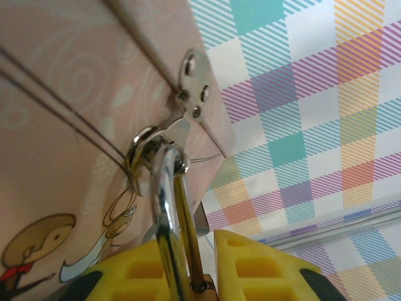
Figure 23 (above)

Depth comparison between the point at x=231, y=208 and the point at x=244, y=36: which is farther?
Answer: The point at x=231, y=208.
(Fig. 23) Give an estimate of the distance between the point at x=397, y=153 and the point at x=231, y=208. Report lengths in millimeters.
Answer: 468 mm.
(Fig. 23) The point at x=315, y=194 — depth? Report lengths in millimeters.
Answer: 732 mm.
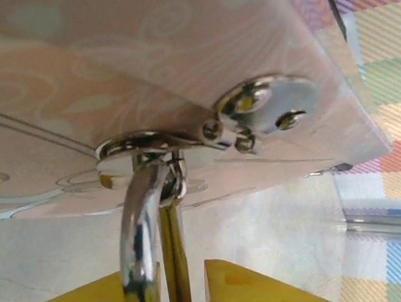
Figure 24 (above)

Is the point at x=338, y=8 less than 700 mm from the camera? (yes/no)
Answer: Yes.
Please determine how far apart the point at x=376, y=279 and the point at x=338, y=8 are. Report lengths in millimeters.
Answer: 570 mm.
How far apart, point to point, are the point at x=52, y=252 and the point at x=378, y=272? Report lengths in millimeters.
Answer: 805 mm.
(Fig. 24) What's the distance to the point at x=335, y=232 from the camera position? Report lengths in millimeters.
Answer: 743 mm.
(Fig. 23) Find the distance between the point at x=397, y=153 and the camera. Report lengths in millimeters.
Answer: 654 mm.
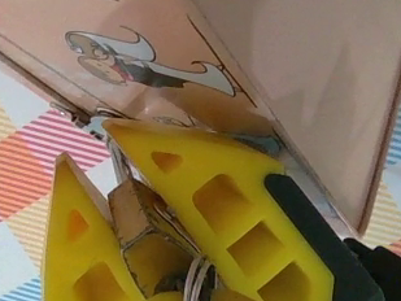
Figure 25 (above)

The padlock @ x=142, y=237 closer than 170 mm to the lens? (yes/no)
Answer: Yes.
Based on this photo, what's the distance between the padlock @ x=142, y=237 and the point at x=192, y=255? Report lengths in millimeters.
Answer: 10 mm.
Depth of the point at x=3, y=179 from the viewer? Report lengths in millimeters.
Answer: 644 mm.
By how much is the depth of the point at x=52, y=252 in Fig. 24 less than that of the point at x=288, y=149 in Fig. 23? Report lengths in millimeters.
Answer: 447 mm.
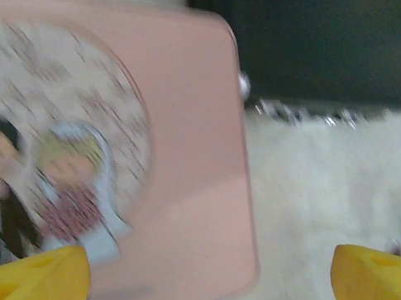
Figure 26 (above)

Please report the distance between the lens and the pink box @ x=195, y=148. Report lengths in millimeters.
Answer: 193 mm.
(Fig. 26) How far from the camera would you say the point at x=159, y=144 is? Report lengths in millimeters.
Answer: 181 mm.
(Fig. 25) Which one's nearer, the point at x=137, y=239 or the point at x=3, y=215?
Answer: The point at x=137, y=239.
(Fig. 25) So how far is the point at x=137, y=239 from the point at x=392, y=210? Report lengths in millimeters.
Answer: 569 mm.
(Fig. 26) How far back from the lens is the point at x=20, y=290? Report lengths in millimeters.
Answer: 68 mm.
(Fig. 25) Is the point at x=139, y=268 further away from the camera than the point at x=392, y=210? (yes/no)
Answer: No.
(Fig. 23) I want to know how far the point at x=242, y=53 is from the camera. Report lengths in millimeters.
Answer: 470 mm.
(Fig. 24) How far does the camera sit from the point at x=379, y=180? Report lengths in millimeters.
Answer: 766 mm.
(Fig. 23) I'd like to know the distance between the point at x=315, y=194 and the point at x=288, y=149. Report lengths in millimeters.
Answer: 214 mm.
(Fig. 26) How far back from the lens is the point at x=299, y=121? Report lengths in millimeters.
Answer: 358 mm.
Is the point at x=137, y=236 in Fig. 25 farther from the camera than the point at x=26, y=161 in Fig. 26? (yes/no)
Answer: No.
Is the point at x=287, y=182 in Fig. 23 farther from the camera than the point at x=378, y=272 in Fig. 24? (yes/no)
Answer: No.
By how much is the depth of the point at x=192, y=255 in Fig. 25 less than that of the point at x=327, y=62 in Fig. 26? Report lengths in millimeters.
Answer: 193 mm.
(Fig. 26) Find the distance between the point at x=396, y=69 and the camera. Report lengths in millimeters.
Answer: 360 mm.
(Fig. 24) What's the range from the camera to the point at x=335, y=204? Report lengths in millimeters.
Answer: 754 mm.
